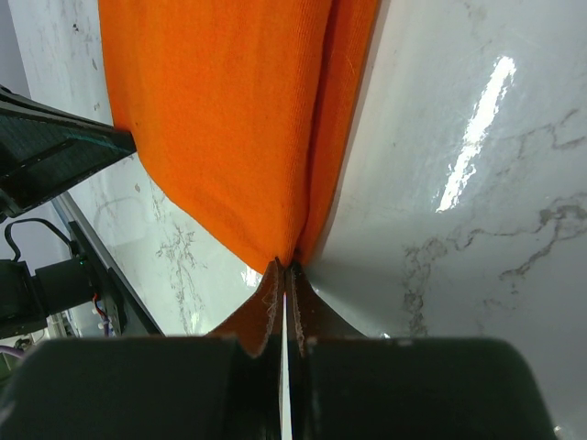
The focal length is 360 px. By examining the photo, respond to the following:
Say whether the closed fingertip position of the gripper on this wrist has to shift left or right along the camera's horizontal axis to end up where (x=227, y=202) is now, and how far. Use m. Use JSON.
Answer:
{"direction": "left", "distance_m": 0.027}

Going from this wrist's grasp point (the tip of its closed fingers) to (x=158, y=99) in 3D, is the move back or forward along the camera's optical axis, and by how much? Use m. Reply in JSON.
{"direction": "forward", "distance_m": 0.038}

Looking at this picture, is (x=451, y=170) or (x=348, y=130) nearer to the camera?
(x=451, y=170)

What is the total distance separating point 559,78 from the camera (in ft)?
0.23

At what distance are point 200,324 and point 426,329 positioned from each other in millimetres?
185

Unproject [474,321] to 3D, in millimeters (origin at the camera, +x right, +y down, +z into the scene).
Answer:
(50, 28, 98)

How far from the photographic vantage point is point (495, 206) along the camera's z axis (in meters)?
0.09

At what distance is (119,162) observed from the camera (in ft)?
0.98

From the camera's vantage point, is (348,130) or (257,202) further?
(257,202)

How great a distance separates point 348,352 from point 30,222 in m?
0.84

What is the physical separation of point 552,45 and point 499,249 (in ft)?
0.15

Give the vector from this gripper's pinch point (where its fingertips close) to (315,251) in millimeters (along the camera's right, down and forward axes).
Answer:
(11, -9, -8)

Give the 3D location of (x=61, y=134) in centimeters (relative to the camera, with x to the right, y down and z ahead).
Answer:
(-14.4, -5.4, 22.3)

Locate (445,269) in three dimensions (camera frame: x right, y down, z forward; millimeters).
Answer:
(43, 14, 101)

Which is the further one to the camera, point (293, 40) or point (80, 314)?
point (80, 314)

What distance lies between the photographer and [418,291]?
10.9 cm

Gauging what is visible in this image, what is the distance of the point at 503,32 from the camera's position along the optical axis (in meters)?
0.08

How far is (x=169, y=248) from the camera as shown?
0.26m

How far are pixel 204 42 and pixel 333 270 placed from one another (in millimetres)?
103

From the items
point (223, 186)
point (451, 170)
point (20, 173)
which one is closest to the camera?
point (451, 170)

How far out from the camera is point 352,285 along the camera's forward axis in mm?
130

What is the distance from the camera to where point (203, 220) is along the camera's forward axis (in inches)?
7.51

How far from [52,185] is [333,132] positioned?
0.21 meters

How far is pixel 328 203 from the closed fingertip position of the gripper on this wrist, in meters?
0.04

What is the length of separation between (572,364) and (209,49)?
151mm

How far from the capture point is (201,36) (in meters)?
0.14

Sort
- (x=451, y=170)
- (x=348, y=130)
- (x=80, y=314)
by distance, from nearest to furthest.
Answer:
(x=451, y=170), (x=348, y=130), (x=80, y=314)
